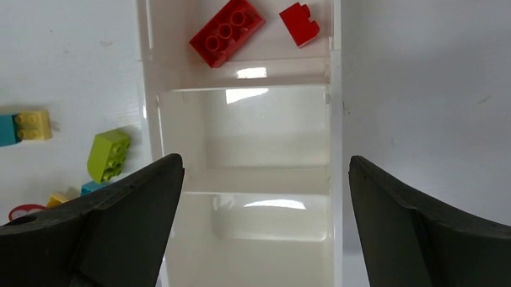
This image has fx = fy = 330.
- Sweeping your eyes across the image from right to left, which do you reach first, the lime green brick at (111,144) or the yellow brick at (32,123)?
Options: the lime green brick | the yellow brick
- the lime green brick
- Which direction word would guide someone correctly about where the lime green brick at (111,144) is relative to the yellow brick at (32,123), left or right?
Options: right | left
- right
